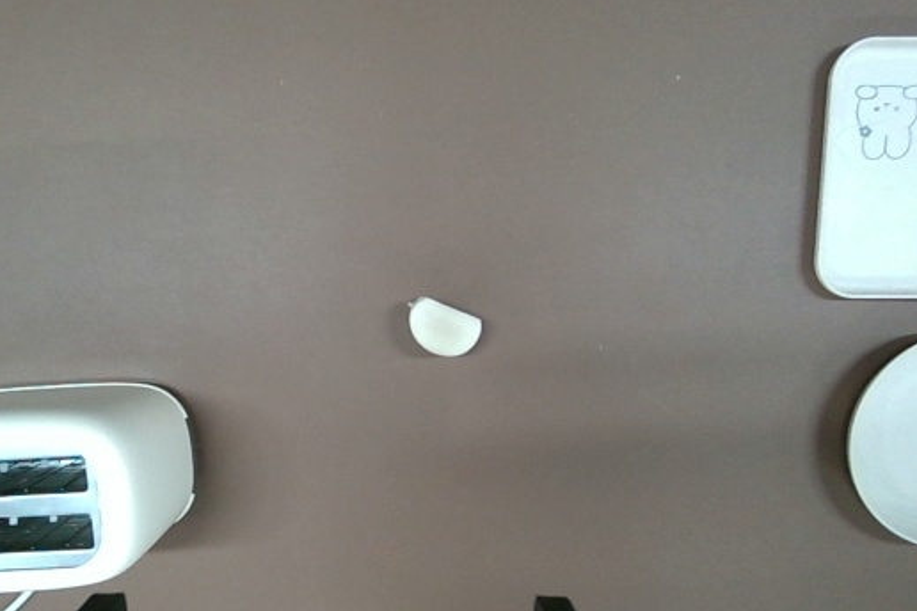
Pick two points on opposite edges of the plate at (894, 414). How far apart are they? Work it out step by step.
Actual size ≈ 15.2 cm
Edges: (892, 361), (892, 530)
Size in pixels = 530 - 361 = 169 px
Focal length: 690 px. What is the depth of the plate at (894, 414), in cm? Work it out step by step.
Distance = focal length × actual size / size in pixels = 690 × 15.2 / 169 = 62.1 cm
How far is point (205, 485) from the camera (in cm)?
63.3
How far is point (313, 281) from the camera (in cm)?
61.2
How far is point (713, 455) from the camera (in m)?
0.63
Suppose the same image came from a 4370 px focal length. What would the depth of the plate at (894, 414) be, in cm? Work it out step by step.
Distance = focal length × actual size / size in pixels = 4370 × 15.2 / 169 = 393.0 cm
